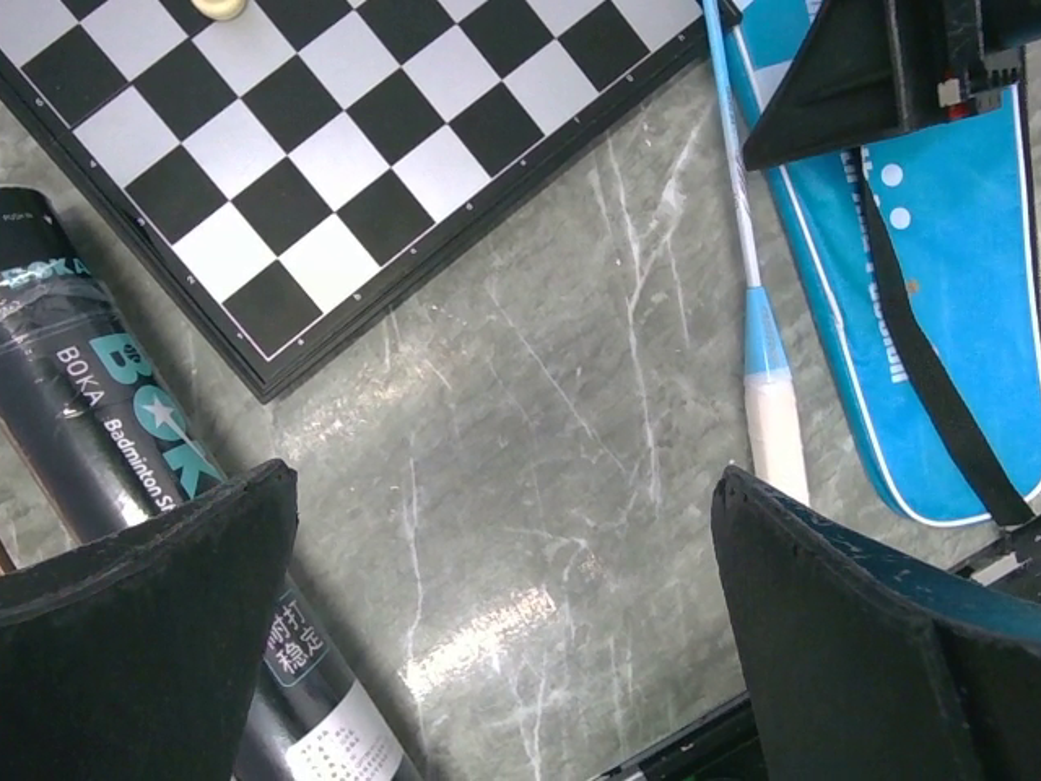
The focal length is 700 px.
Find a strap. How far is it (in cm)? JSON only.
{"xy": [953, 422], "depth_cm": 38.6}
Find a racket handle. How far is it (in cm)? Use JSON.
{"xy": [771, 410], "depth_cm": 36.1}
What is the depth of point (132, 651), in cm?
8.7
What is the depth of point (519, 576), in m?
0.38
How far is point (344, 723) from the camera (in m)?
0.32
